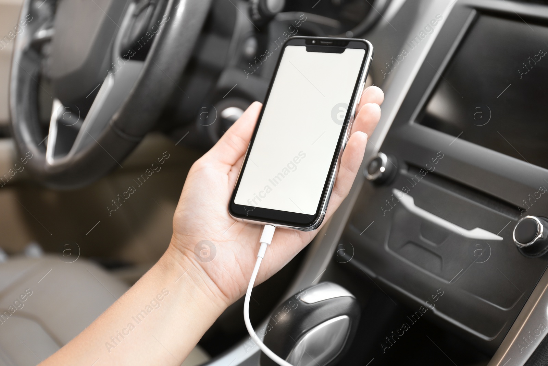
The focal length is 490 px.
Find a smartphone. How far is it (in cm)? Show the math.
Location: (301, 132)
Edges: (266, 223), (337, 38)
Span in the image = √((337 − 266)² + (223 − 38)²) = 198 px
Real span ≈ 15.0 cm
Distance = focal length × real span / span in the image = 490 × 15.0 / 198 = 37.1 cm
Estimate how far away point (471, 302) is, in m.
0.34
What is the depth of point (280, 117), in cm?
38.9
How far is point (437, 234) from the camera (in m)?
0.36
